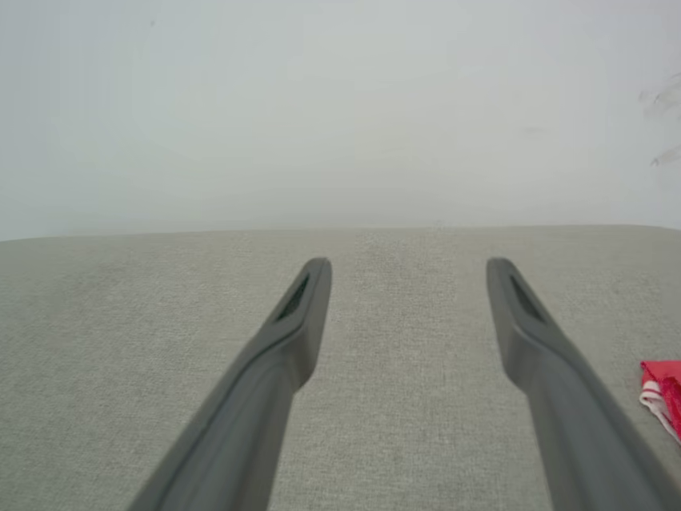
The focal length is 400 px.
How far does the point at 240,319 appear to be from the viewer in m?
0.37

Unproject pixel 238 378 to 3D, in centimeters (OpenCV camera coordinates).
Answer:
(-1.9, 2.3, 7.6)

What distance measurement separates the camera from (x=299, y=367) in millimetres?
86

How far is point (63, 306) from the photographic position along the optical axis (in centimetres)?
43.6

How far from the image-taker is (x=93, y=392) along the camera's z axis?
32.6 cm

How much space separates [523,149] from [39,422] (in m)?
0.62

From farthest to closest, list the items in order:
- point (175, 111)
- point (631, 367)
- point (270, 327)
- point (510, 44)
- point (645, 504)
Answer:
point (175, 111)
point (510, 44)
point (631, 367)
point (270, 327)
point (645, 504)

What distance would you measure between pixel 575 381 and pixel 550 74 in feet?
1.87

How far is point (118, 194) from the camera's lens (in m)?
0.77

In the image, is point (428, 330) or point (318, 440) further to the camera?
point (428, 330)

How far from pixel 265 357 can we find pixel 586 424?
0.06 m

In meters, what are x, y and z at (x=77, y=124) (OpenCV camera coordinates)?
(-0.437, -0.220, 0.709)

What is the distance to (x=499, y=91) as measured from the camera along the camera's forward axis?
52.6cm

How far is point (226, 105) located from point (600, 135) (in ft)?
1.87

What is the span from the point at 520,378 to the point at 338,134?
57.7 centimetres

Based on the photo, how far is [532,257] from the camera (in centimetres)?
38.7

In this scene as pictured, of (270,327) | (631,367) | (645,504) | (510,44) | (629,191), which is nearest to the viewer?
(645,504)

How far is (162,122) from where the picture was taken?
2.194 feet

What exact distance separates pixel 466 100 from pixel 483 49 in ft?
0.23

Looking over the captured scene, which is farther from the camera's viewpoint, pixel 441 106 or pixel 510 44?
pixel 441 106

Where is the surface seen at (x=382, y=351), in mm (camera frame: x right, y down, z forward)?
(33, 75, 307)

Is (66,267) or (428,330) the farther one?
(66,267)

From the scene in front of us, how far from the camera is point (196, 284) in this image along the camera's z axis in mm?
432
